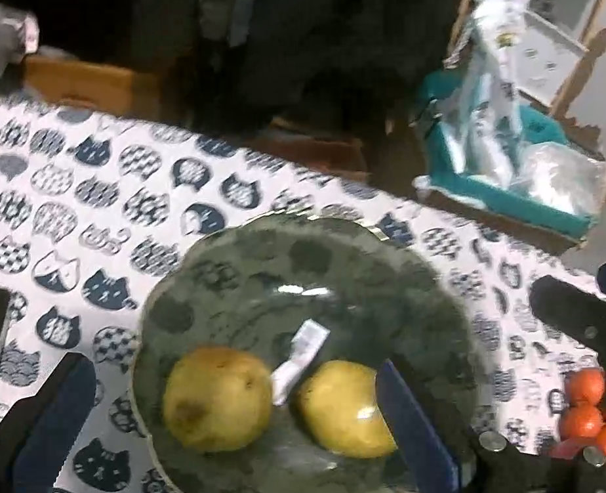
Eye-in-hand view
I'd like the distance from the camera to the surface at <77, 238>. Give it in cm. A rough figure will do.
approximately 31 centimetres
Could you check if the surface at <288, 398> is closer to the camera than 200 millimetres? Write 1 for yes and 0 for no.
0
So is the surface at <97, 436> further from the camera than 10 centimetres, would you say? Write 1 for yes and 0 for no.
1
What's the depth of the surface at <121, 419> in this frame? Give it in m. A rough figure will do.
approximately 0.24 metres
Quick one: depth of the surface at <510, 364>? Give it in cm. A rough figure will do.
approximately 34 centimetres
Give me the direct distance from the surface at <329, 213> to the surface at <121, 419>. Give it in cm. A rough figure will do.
approximately 25 centimetres
